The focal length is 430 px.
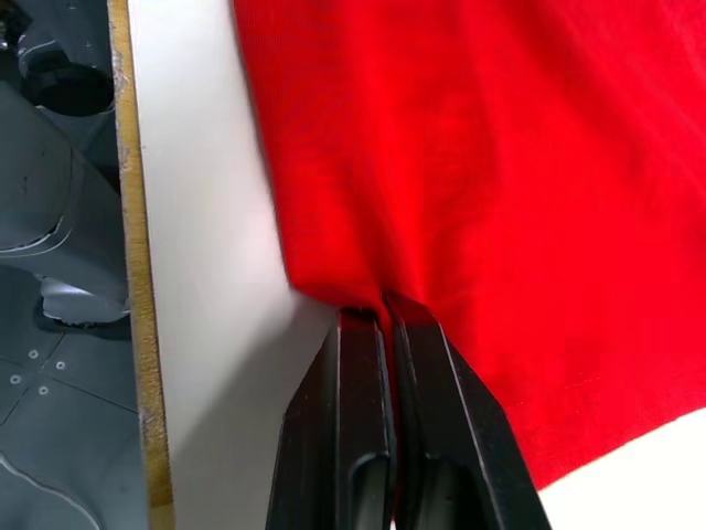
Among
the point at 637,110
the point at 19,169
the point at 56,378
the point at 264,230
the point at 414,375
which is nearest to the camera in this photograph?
the point at 414,375

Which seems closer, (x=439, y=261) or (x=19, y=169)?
(x=439, y=261)

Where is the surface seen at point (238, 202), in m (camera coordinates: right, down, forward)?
(-0.027, -0.014, 0.101)

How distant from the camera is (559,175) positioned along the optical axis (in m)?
0.126

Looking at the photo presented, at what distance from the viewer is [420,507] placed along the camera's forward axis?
6.1cm

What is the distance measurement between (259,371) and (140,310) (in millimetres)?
28

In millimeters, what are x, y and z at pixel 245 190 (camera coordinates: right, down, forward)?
(-26, -17, 102)

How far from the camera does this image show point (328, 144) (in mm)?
104

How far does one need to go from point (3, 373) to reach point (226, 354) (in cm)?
87.2

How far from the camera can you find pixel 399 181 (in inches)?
4.21

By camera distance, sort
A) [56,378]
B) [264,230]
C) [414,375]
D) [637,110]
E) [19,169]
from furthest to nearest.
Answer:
[56,378]
[19,169]
[637,110]
[264,230]
[414,375]

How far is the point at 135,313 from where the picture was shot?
9.0 centimetres

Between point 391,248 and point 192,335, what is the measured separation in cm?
4.7

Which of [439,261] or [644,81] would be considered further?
[644,81]

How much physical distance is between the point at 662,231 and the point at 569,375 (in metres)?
0.061

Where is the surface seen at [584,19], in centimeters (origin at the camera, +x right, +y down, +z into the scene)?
(7.6, -8.0, 14.3)

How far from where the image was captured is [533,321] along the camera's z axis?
106 mm

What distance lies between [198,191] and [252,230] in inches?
0.64

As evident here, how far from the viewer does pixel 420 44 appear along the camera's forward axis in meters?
0.121

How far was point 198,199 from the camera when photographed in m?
0.101

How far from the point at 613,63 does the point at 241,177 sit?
0.129 m

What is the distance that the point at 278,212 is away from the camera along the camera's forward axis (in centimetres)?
10.1

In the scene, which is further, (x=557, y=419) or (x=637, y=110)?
(x=637, y=110)
